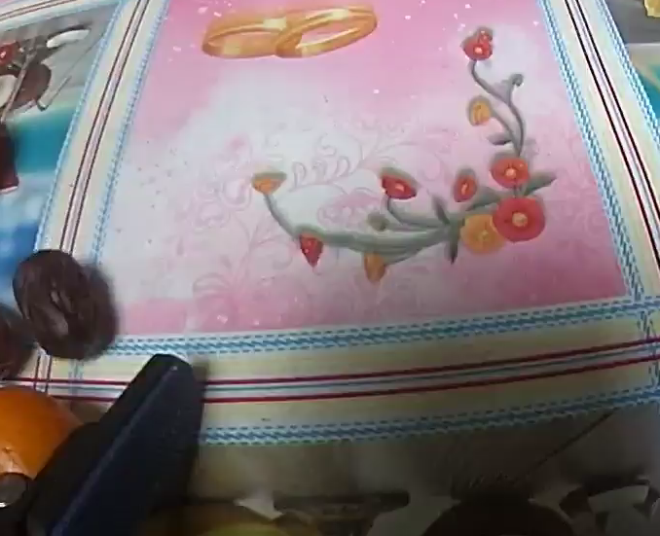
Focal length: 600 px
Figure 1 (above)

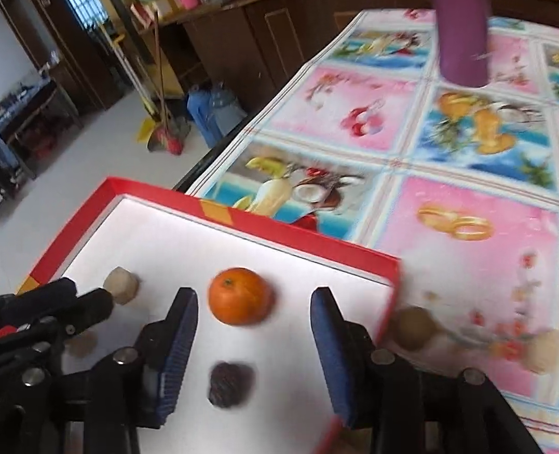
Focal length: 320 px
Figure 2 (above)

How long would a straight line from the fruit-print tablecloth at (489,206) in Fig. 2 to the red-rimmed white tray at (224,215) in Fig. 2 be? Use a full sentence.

The straight-line distance between the fruit-print tablecloth at (489,206) in Fig. 2 and the red-rimmed white tray at (224,215) in Fig. 2 is 0.183 m.

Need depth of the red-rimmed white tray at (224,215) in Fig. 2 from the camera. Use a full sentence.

Along the camera's viewing axis, the red-rimmed white tray at (224,215) in Fig. 2 is 0.209 m out.

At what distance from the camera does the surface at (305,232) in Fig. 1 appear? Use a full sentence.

The camera is separated from the surface at (305,232) in Fig. 1 by 0.136 m.

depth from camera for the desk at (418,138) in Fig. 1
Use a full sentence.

The distance between the lens and the desk at (418,138) in Fig. 1 is 0.145 m.

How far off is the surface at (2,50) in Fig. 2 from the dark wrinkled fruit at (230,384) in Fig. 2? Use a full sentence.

Measured in 3D, the distance from the dark wrinkled fruit at (230,384) in Fig. 2 to the surface at (2,50) in Fig. 2 is 5.333 m.

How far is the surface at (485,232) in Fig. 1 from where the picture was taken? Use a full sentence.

Seen from the camera, the surface at (485,232) in Fig. 1 lies at a depth of 0.129 m.

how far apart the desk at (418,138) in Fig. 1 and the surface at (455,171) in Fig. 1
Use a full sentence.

The direct distance between the desk at (418,138) in Fig. 1 and the surface at (455,171) in Fig. 1 works out to 0.014 m.

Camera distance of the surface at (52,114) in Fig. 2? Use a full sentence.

Seen from the camera, the surface at (52,114) in Fig. 2 lies at a depth of 3.062 m.

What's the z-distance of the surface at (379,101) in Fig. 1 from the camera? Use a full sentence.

Judging by eye, the surface at (379,101) in Fig. 1 is 0.152 m from the camera.

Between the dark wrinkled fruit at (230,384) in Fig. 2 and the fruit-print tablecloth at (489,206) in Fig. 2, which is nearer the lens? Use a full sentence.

Of the fruit-print tablecloth at (489,206) in Fig. 2 and the dark wrinkled fruit at (230,384) in Fig. 2, nearest the camera position is the dark wrinkled fruit.

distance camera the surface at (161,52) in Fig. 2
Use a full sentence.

The distance between the lens and the surface at (161,52) in Fig. 2 is 1.642 m.

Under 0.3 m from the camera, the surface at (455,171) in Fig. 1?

yes

